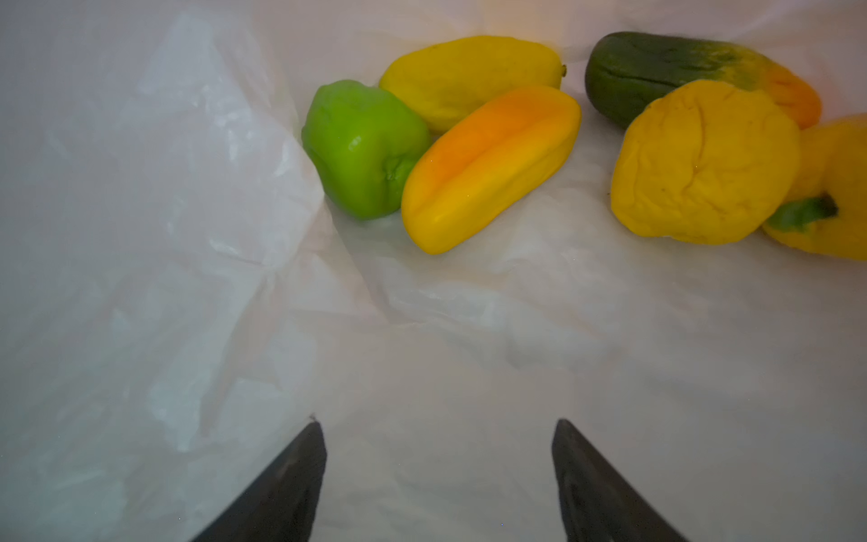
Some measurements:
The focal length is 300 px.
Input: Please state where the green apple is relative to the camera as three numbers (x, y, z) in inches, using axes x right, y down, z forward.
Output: [-1.5, -2.5, 6.5]
